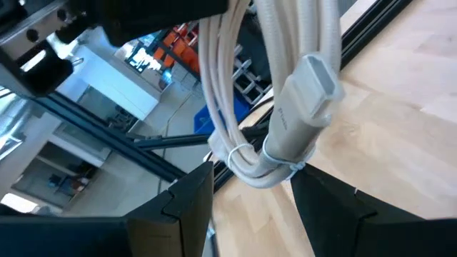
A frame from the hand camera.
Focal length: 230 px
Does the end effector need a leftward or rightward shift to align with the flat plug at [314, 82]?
right
